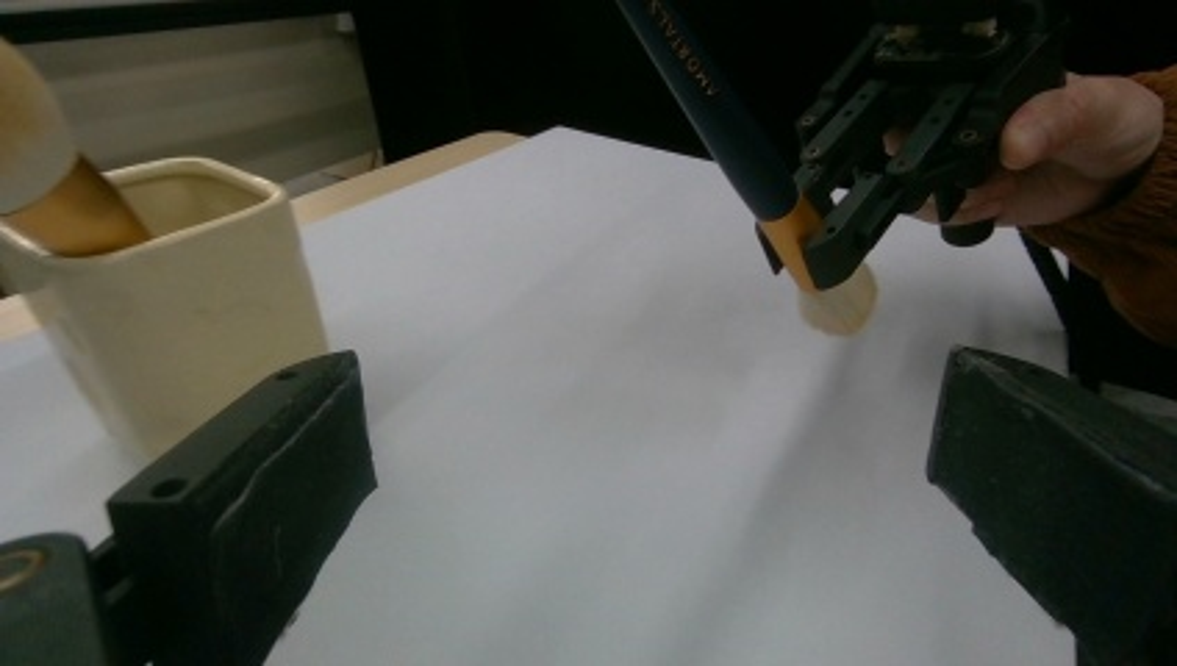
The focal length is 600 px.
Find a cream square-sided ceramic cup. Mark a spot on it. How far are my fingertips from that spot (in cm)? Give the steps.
Where the fingertips would meet: at (640, 373), depth ~ 11.4 cm
Cream square-sided ceramic cup: at (179, 314), depth ~ 21.1 cm
Ahead = object depth - fingertip depth = 21.1 - 11.4 = 9.7 cm
Right of the fingertips ~ -15.4 cm
Down from the fingertips ~ -1.4 cm
Distance = sqrt(ahead**2 + right**2 + down**2) = sqrt(9.7**2 + (-15.4)**2 + (-1.4)**2) = 18.3 cm
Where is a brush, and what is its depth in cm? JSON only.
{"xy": [62, 206], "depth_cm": 17.9}
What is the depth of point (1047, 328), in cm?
37.5
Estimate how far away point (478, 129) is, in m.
1.505
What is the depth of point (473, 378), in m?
0.317
